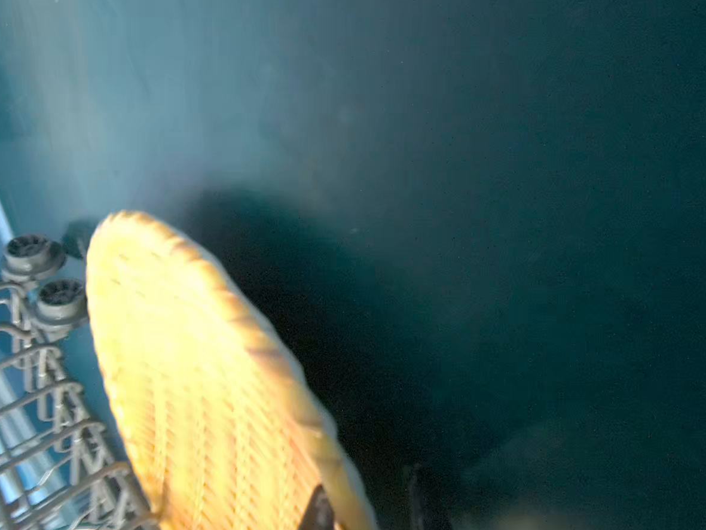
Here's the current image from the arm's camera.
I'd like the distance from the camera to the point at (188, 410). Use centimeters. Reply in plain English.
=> The range from the camera to the point at (188, 410) is 15.6 cm.
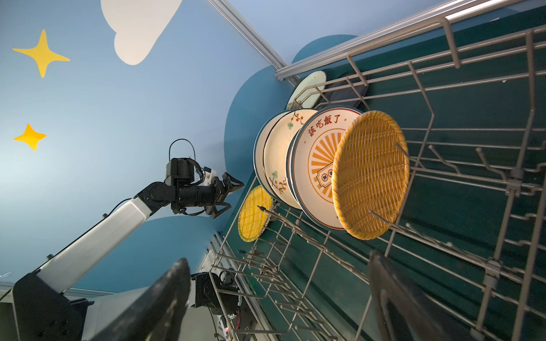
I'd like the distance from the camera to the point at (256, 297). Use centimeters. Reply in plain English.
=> The range from the camera to the point at (256, 297) is 47.5 cm.
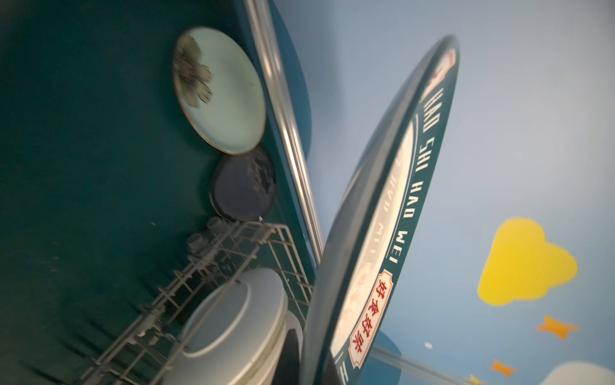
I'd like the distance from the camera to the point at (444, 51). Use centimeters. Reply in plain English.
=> The range from the camera to the point at (444, 51) is 8.8 cm.
